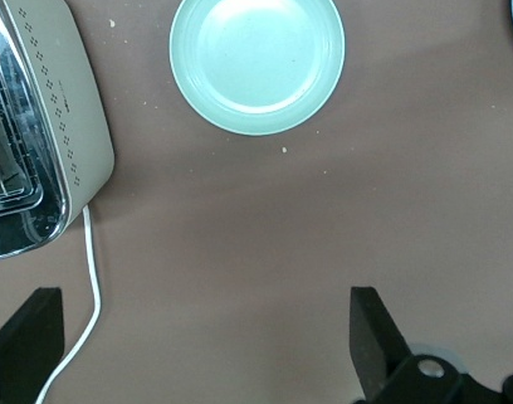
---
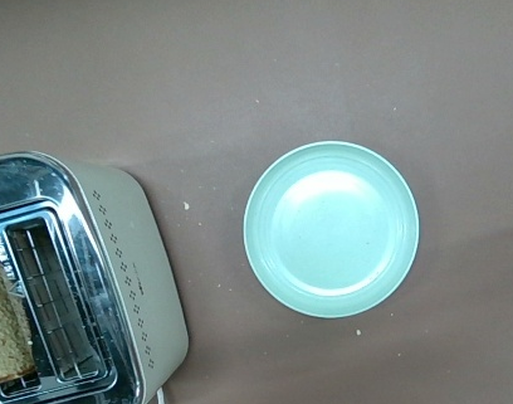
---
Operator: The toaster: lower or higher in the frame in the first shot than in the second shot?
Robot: higher
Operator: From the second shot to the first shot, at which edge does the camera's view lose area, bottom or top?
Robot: top
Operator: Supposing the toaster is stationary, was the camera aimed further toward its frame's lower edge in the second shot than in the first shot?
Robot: no
